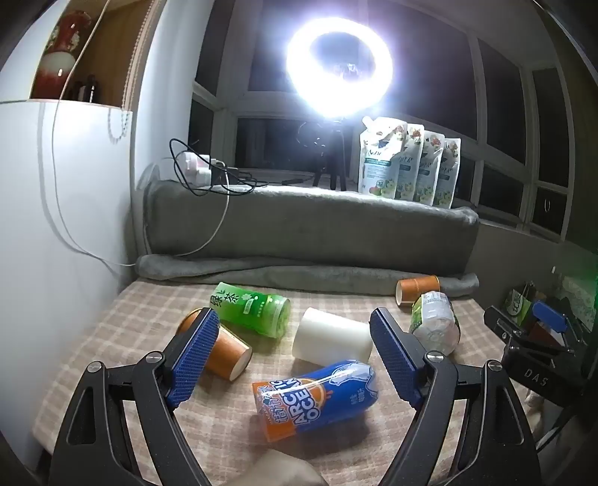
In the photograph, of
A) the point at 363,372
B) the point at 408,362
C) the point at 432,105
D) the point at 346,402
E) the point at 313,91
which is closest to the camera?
the point at 408,362

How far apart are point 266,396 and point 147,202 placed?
46.5cm

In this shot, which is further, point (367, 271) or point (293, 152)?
point (293, 152)

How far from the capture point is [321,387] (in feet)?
0.61

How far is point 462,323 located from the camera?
36.2 cm

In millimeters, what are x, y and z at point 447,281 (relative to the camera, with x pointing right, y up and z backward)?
(362, -77, -456)

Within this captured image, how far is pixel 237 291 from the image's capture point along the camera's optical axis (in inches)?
13.38

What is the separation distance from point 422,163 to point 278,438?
0.66 metres

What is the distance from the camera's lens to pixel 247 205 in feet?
1.48

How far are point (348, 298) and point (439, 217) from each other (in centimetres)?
28.4

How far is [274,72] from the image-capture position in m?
0.96

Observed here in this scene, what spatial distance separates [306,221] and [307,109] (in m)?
0.87

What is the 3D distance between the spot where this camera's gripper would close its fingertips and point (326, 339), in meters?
0.15

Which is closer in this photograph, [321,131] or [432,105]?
[321,131]

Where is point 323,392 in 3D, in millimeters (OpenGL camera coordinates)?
(26, -132, -181)

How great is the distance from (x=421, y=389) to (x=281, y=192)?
16.84 inches

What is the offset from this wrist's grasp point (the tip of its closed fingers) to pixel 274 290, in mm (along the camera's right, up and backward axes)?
(-41, -50, -328)

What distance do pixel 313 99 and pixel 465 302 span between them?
1.984 feet

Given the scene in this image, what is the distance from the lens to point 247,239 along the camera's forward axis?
475 mm

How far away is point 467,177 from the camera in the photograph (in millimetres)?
1137

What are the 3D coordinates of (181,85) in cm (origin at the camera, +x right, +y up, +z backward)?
(-36.0, 52.1, -52.8)

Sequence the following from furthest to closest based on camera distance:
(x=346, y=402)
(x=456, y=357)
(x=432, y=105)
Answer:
(x=432, y=105) > (x=456, y=357) > (x=346, y=402)

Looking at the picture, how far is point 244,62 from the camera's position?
0.90 meters

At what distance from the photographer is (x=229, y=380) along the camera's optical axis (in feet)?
0.75

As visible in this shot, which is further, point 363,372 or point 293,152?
point 293,152

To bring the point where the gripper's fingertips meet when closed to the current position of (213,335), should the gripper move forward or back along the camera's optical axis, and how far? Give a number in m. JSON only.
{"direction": "back", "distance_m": 0.024}

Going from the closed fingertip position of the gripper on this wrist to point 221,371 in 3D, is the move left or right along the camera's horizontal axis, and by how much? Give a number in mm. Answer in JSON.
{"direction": "left", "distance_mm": 84}
